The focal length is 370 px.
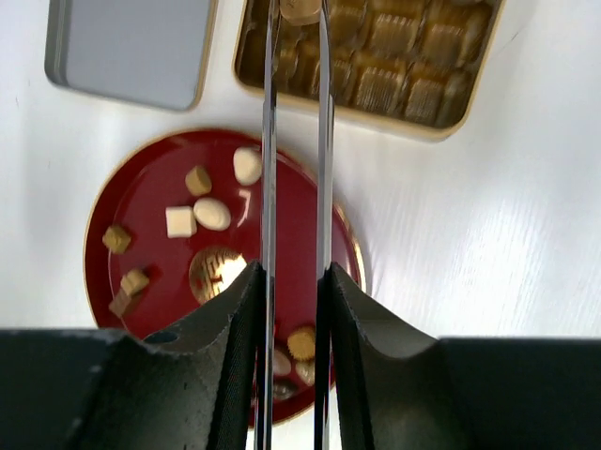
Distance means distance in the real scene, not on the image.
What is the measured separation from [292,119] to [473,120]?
0.153m

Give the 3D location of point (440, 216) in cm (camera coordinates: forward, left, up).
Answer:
(31.2, -11.8, 0.7)

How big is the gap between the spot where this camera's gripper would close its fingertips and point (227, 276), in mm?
235

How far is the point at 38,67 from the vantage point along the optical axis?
0.404 meters

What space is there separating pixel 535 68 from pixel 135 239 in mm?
401

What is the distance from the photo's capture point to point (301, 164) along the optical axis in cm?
31.3

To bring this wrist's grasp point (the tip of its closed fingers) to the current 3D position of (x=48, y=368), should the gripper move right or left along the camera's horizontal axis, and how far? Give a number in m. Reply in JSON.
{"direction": "left", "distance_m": 0.020}

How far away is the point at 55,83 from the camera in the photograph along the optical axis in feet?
1.289

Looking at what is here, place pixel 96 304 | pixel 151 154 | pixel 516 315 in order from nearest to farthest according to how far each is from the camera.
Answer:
pixel 516 315 → pixel 151 154 → pixel 96 304

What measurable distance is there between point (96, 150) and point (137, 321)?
194 mm

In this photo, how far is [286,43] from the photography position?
0.943 feet

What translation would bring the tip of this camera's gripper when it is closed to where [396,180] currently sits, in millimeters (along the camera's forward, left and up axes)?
(168, -85, 56)

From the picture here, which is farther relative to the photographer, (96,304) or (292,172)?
(96,304)

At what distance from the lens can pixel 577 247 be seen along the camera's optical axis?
0.943ft

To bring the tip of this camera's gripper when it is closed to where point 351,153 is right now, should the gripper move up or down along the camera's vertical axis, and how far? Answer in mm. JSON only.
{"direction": "up", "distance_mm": 81}

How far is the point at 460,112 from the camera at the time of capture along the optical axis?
9.89 inches

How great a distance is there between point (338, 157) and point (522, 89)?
153 mm

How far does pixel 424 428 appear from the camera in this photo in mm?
41

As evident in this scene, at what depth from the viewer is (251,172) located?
33.6 centimetres

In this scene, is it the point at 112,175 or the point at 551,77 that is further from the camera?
the point at 112,175

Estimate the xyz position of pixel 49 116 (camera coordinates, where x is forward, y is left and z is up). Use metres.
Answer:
(0.408, 0.284, 0.121)

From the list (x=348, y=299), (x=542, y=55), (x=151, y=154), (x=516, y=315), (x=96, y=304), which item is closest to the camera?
(x=348, y=299)

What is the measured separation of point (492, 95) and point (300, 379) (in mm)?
306

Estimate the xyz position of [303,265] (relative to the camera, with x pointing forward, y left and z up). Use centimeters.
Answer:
(34.8, -0.2, -3.9)

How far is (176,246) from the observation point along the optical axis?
1.254ft

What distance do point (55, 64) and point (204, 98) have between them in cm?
18.4
